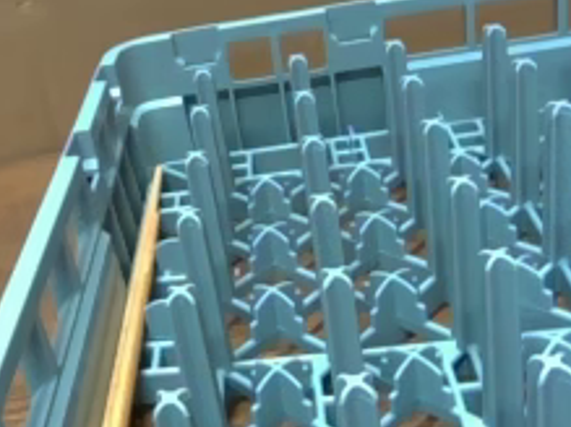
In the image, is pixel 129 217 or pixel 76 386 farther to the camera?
pixel 129 217

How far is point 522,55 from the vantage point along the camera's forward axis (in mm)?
514

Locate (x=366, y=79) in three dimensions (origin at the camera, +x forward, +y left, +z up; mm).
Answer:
(526, -48, 82)

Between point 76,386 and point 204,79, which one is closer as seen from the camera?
point 76,386

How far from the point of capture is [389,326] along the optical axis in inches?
15.26

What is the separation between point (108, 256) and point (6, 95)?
10.17 inches

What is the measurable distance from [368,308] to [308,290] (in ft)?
0.112

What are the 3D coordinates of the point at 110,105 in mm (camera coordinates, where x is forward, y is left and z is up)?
(462, 98, 60)

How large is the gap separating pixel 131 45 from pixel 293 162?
12.3 centimetres

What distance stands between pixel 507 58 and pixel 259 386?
0.809ft

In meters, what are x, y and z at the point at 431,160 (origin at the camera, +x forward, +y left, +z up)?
(0.422, -0.068, 0.026)

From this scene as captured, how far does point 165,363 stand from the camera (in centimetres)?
38.0

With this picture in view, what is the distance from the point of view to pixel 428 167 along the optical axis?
42.2 centimetres

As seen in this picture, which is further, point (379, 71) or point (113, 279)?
point (379, 71)

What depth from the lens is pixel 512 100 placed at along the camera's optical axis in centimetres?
50.0

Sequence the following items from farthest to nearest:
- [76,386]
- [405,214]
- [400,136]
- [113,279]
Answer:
[400,136]
[405,214]
[113,279]
[76,386]

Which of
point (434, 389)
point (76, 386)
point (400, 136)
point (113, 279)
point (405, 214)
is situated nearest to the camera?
point (76, 386)

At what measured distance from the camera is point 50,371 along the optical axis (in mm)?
298

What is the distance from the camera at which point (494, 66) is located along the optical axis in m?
0.493

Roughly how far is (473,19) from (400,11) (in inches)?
1.71

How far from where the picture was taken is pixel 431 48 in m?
0.553

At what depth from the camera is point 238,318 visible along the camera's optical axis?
423 mm

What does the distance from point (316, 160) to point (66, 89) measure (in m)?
0.216
